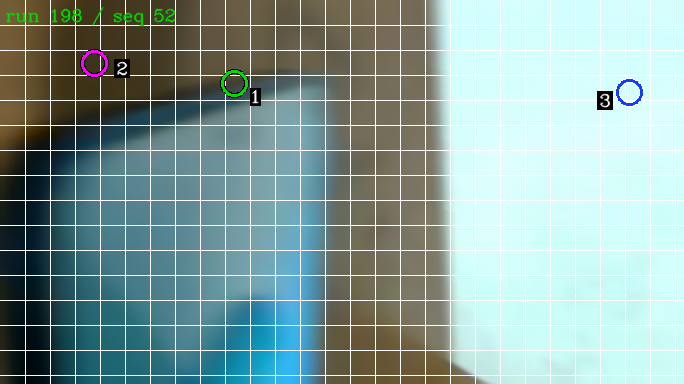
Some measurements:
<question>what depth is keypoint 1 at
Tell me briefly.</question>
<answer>Close to 31.0 cm.</answer>
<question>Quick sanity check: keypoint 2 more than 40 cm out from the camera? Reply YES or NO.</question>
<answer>NO</answer>
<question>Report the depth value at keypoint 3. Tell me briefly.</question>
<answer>Maybe 40.2 cm.</answer>
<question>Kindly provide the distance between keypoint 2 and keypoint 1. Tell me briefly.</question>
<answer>Best guess: 7.9 cm.</answer>
